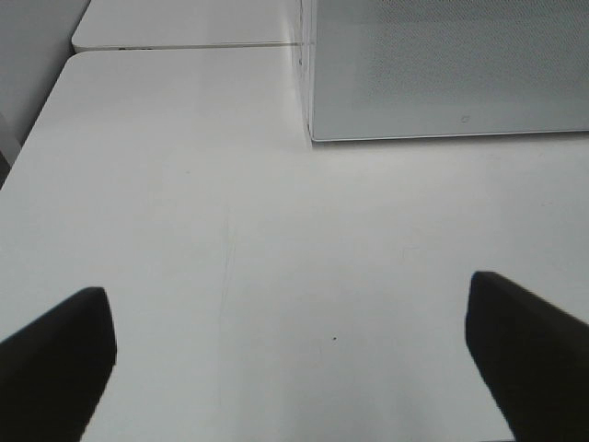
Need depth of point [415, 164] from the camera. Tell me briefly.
51.9 cm from the camera.
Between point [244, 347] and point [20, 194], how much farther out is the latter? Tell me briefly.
Just about 11.8 cm.
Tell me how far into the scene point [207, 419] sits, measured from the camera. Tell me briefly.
Point [207, 419] sits about 34.0 cm away.
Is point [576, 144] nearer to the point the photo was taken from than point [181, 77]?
yep
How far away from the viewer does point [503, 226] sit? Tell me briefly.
Somewhere near 45.9 cm.
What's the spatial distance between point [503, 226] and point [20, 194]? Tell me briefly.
Just about 50.7 cm.
